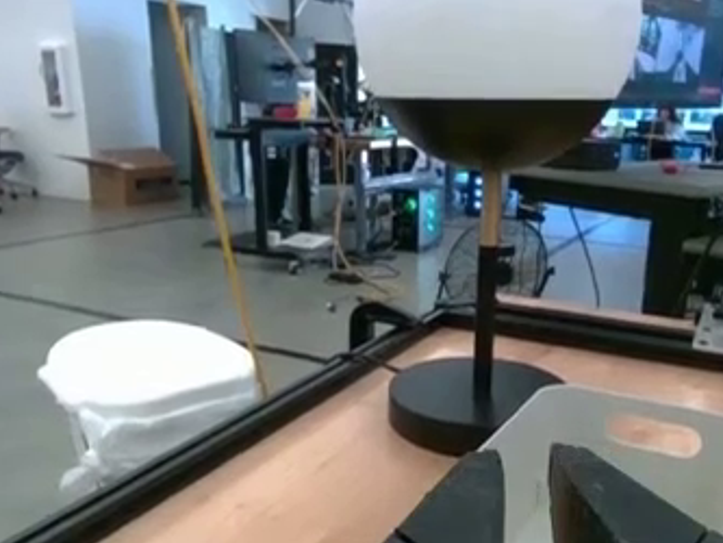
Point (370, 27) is 288 mm above the table.
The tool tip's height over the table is 203 mm.
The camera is 259 mm above the table.
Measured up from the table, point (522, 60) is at 273 mm.
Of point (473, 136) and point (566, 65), point (566, 65) is higher.
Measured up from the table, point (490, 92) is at 253 mm.
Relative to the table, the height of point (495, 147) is 219 mm.
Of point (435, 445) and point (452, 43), point (452, 43) is higher.
